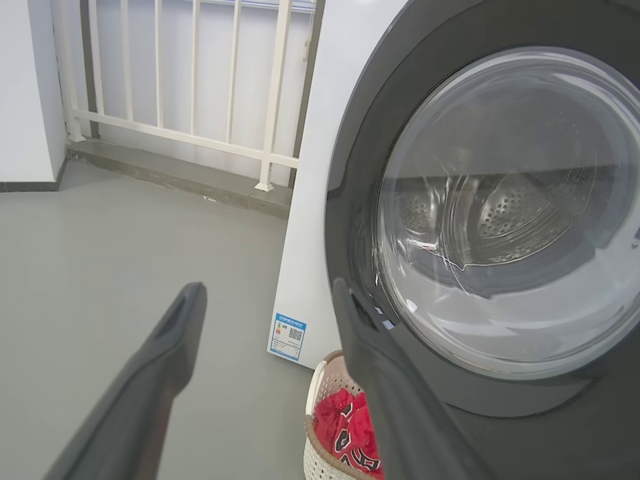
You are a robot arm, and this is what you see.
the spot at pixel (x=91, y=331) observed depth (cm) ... 68.7
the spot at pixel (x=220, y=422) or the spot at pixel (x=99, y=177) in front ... spot at pixel (x=220, y=422)
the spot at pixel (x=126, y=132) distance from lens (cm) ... 150.1
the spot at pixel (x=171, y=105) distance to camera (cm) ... 134.1
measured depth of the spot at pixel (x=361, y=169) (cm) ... 49.8
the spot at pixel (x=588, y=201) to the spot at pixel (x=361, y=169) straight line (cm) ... 30.2
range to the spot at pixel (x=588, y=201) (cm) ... 48.1
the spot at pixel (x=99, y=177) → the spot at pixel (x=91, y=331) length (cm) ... 98.5
